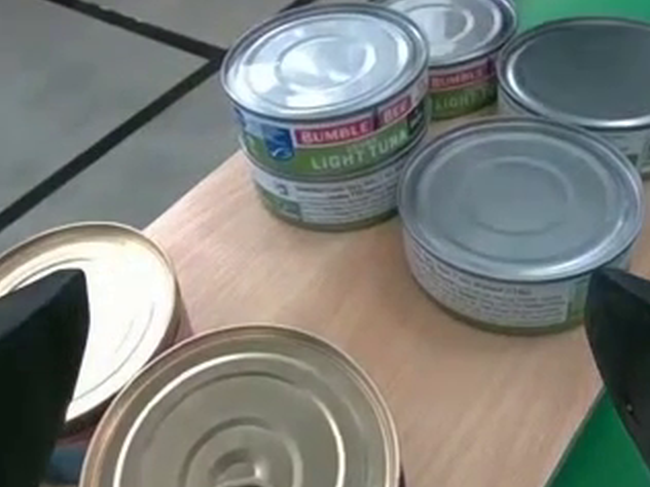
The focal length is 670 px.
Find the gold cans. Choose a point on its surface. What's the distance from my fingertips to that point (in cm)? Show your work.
Where the fingertips would meet: at (346, 302), depth ≈ 11.0 cm
Gold cans: at (241, 436), depth ≈ 18.6 cm
Ahead = object depth - fingertip depth = 18.6 - 11.0 = 7.6 cm
Right of the fingertips ≈ -2.2 cm
Down from the fingertips ≈ 5.1 cm
Total distance = √(ahead² + right² + down²) = √(7.6² + (-2.2)² + 5.1²) = 9.4 cm
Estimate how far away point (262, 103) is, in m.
0.261
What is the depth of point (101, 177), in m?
1.806
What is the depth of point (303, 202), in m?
0.281
